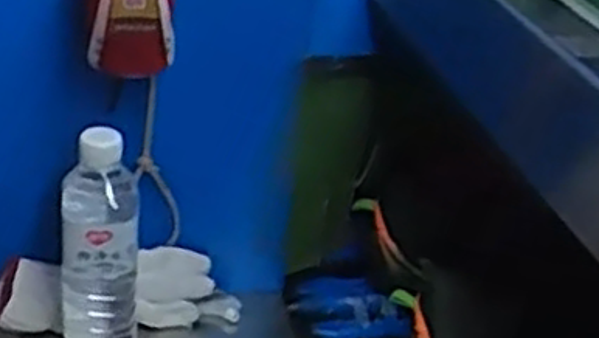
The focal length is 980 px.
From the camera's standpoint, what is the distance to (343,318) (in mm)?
972

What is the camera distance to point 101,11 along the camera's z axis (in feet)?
2.38

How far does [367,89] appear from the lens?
897 millimetres

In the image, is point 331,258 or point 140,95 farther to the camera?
point 331,258

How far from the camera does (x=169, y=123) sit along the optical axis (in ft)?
3.01

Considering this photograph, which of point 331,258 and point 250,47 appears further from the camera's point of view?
point 331,258

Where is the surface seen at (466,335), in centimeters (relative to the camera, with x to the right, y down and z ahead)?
(13.7, 13.7, 80.8)

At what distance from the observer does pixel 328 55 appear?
859mm

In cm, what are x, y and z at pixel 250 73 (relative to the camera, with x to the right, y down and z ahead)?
(-4.4, -8.5, 87.9)

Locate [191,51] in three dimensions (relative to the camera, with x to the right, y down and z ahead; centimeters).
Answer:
(-9.6, -10.4, 87.5)

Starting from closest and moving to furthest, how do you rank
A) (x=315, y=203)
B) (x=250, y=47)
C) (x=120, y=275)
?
(x=120, y=275), (x=250, y=47), (x=315, y=203)

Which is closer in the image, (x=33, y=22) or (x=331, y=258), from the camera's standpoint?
(x=33, y=22)

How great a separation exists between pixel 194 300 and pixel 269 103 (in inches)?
7.55

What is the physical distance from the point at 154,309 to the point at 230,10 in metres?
0.27

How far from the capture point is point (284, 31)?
84.5cm

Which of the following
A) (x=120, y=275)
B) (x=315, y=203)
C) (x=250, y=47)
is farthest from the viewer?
(x=315, y=203)

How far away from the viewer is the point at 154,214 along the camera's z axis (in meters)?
0.87

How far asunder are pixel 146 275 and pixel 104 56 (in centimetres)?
22.4

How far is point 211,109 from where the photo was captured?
0.91 m

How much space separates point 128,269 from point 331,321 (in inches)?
10.18

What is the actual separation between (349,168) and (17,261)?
318mm

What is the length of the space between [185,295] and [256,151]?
15.0 centimetres

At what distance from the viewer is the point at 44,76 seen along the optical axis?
2.703 feet
